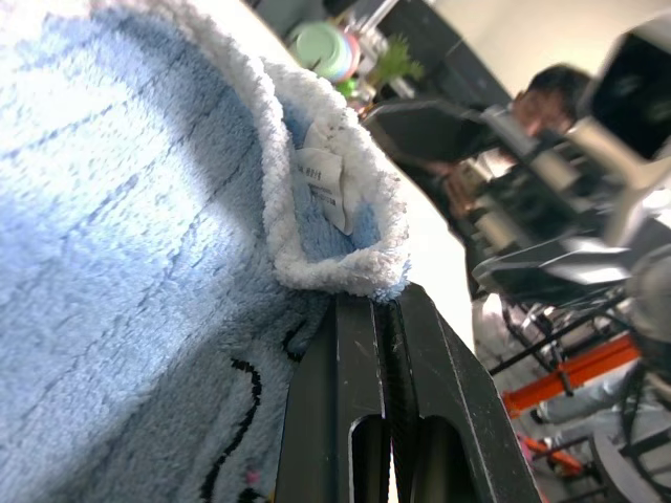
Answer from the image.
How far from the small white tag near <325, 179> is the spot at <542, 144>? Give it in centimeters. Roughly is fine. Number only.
12
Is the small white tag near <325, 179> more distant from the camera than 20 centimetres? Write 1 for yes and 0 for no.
0
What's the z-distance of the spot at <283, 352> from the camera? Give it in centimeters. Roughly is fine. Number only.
9
